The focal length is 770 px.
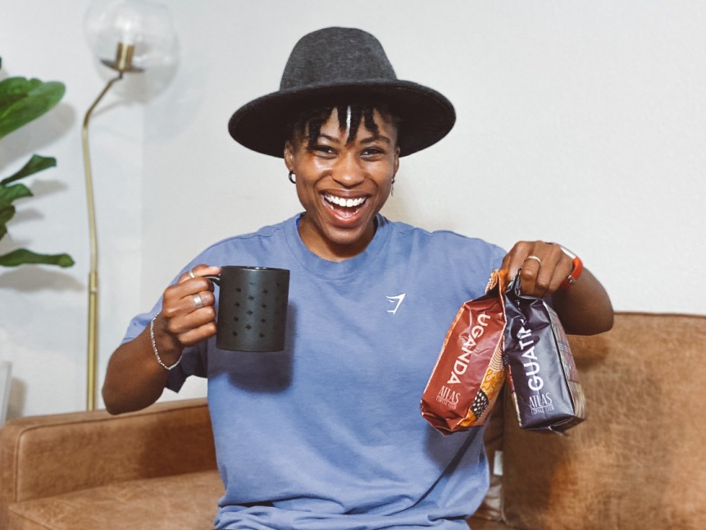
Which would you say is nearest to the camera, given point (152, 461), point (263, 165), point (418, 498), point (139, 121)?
point (418, 498)

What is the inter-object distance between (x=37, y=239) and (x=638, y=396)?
191cm

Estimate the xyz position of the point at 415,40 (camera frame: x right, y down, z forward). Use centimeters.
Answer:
(15, -55, 187)

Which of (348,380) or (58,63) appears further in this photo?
(58,63)

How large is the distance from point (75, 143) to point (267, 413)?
1.73 m

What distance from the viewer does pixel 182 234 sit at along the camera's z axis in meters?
2.56

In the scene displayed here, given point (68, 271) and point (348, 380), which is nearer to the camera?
point (348, 380)

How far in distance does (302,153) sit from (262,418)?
0.39 m

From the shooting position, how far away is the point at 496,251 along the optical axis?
3.83 feet

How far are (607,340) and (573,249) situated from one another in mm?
258

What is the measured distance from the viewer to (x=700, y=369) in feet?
4.01

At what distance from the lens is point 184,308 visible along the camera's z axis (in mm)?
949

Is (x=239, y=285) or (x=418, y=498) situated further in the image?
(x=418, y=498)

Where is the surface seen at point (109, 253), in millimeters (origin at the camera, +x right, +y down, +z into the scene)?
(-842, -38, 2643)

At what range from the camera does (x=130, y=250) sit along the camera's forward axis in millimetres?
2704

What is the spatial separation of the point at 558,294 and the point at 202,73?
1.77m

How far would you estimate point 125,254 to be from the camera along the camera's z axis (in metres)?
2.69

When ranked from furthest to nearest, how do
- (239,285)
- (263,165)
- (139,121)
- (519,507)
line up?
(139,121) > (263,165) > (519,507) > (239,285)

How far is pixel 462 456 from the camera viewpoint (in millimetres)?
1142

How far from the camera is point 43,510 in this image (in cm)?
147

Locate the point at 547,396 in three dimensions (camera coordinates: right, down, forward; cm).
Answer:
(22, 15, 89)

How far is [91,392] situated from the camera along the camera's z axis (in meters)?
2.35

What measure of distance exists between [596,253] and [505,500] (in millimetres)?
509
